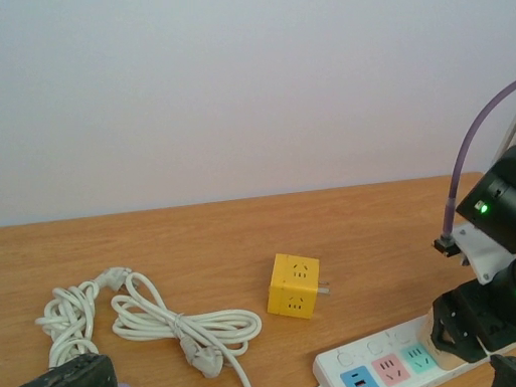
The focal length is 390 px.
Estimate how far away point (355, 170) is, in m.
0.772
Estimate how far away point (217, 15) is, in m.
0.506
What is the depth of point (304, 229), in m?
0.662
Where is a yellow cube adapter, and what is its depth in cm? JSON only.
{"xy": [294, 288], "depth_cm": 48.0}
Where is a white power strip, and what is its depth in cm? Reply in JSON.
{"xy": [383, 369], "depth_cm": 43.8}
